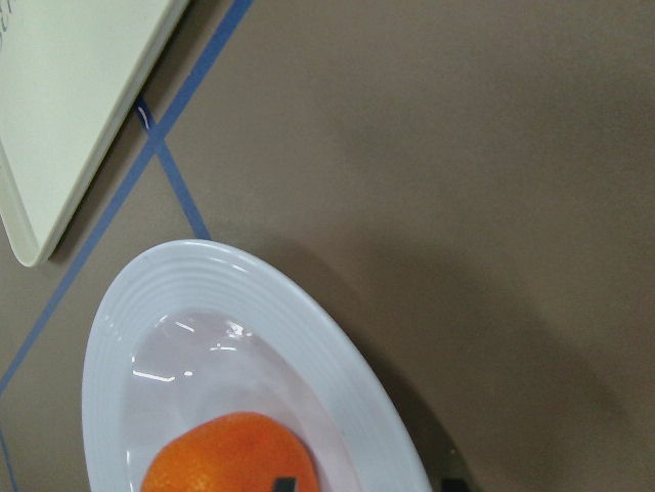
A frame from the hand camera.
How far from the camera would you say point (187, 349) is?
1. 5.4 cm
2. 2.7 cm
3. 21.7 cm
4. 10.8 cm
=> 3
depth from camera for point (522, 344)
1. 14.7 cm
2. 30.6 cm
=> 1
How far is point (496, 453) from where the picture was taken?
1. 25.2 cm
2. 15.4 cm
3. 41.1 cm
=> 2
